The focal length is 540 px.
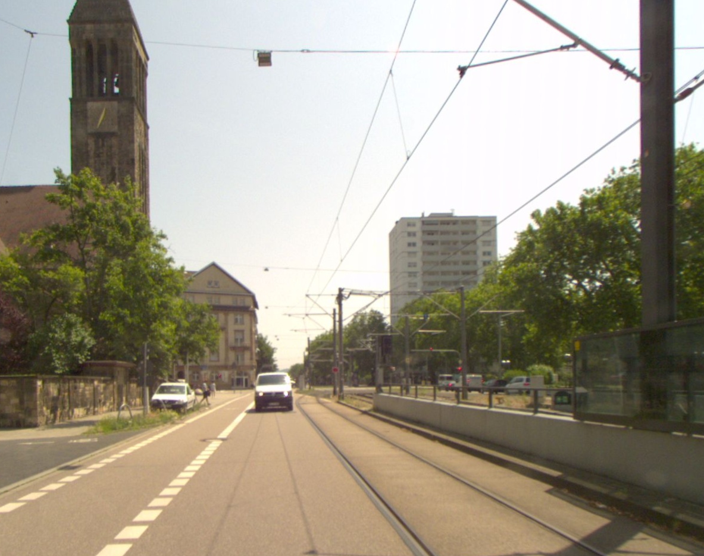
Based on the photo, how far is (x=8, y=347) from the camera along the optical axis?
22278mm

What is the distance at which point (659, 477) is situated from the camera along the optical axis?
20.7 feet

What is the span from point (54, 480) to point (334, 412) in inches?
647

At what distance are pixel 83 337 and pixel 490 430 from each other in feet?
72.5

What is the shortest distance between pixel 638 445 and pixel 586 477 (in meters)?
1.23

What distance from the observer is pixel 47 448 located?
1318 centimetres

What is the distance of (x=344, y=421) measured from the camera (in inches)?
775

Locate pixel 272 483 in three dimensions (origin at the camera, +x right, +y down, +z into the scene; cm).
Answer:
(-130, 331, 826)

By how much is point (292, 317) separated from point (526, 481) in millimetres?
30362

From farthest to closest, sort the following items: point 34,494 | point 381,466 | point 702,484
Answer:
1. point 381,466
2. point 34,494
3. point 702,484

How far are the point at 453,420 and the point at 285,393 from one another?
14457mm

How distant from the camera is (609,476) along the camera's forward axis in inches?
283

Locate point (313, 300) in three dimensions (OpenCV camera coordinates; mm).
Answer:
(-2796, 1606, 36628)

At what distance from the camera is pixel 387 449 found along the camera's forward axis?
482 inches

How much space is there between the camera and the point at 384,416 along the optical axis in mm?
20229

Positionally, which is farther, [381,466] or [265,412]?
[265,412]

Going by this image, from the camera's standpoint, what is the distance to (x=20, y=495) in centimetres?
739

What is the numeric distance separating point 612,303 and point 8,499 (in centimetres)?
5003

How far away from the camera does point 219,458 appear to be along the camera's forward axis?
36.0 feet

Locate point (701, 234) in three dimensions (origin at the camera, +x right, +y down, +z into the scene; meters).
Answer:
(25.97, -2.63, 47.23)

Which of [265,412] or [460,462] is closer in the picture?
[460,462]

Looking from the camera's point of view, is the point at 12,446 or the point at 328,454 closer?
the point at 328,454

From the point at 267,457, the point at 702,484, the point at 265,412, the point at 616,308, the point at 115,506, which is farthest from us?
the point at 616,308
